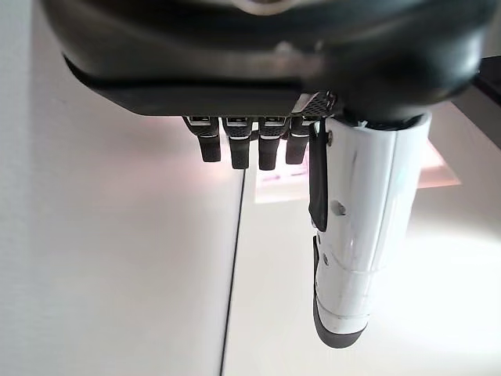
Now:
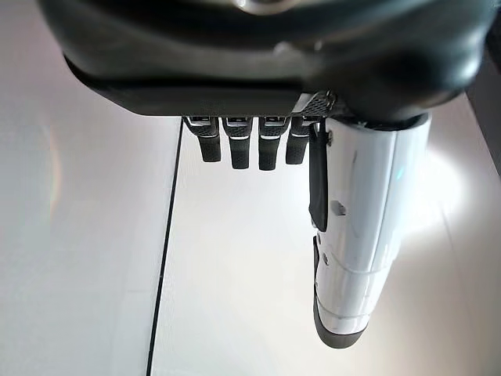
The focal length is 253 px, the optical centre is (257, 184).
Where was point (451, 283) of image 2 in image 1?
out of view
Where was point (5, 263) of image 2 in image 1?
out of view
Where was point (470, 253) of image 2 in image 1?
out of view
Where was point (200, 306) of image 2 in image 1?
out of view
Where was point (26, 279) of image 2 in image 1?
out of view
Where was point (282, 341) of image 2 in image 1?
out of view
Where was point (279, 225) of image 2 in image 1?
[355, 353]
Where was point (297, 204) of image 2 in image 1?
[373, 323]
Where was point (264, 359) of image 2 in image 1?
out of view
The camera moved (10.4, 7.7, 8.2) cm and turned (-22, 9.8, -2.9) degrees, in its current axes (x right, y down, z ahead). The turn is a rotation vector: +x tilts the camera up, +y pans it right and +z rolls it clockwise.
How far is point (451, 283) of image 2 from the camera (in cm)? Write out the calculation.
In image 1: out of view, so can't triangulate
Depth by eye ≈ 153.9 cm
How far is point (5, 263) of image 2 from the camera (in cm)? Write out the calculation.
In image 1: out of view, so can't triangulate
Depth by eye ≈ 66.2 cm
